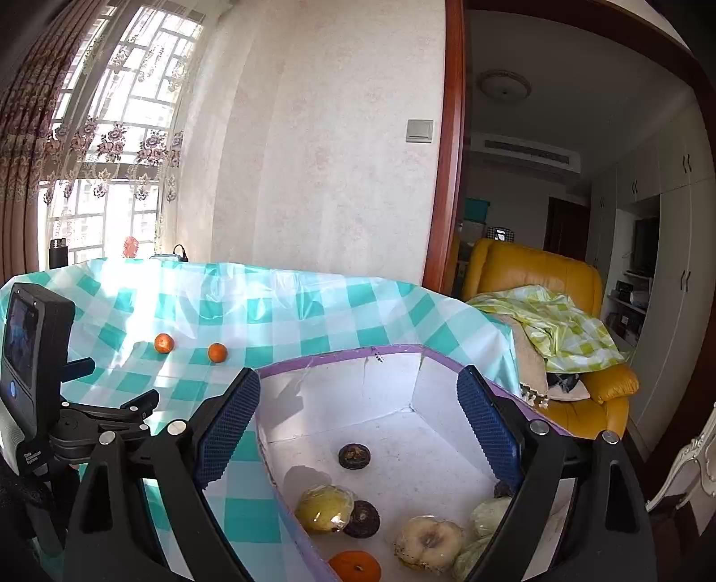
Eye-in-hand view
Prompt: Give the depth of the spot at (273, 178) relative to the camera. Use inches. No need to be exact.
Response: Maybe 41 in.

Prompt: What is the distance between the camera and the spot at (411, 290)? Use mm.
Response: Roughly 575 mm.

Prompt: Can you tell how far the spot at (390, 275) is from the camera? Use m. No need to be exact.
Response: It's about 0.89 m away.

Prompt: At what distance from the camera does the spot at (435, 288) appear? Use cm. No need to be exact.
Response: It's 81 cm away.

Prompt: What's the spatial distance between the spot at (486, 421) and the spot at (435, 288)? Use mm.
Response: Close to 753 mm.

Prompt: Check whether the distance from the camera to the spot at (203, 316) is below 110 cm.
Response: Yes

